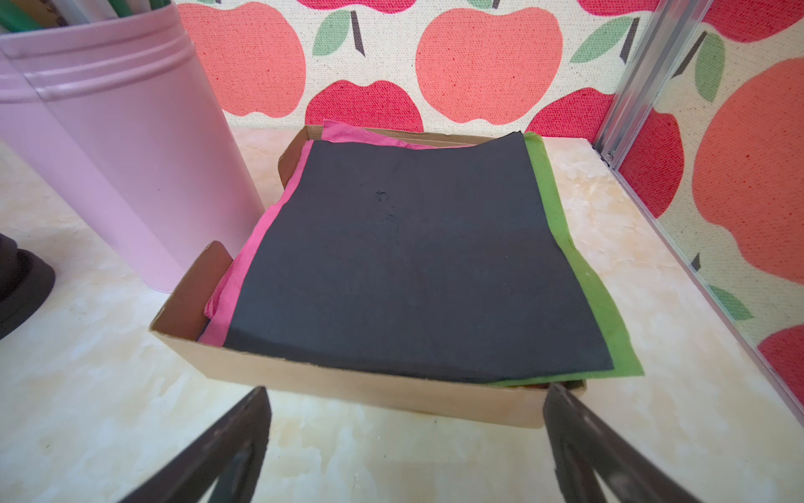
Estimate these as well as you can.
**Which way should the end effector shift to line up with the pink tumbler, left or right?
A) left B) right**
A

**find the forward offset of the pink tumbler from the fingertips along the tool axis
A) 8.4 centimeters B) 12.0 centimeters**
A

